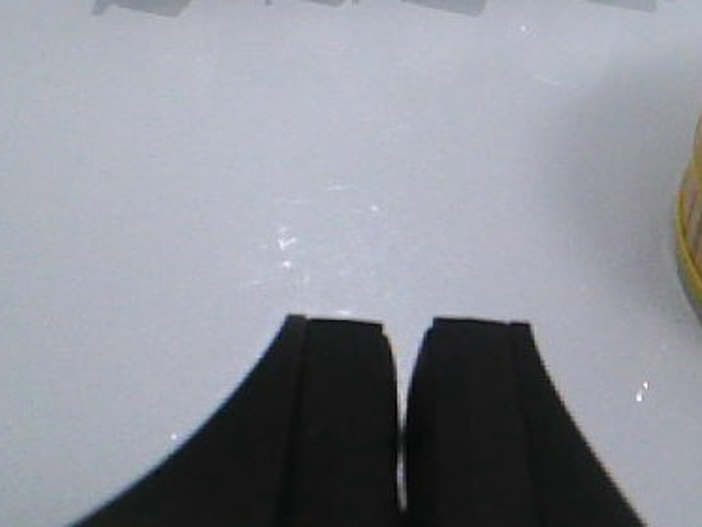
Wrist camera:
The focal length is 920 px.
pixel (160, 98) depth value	58.4 cm
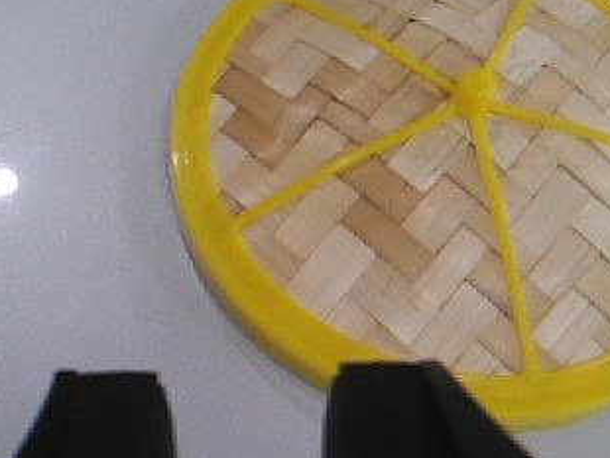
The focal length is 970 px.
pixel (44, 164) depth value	37.5 cm
